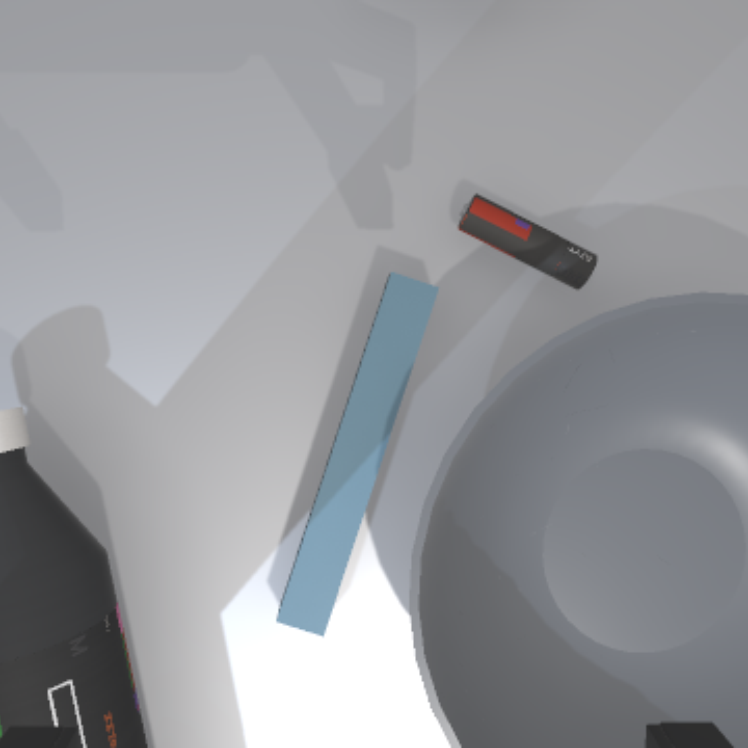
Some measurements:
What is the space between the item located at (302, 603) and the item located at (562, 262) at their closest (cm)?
2.3
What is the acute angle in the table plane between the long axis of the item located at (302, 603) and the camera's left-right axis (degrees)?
72
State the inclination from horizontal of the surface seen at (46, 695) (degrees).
32
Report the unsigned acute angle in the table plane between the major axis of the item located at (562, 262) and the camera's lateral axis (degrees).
26
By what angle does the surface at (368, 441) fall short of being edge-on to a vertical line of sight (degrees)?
90
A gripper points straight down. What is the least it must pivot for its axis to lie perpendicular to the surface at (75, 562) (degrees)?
70
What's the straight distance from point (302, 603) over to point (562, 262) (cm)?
15.2
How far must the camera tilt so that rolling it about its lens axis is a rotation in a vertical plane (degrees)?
87
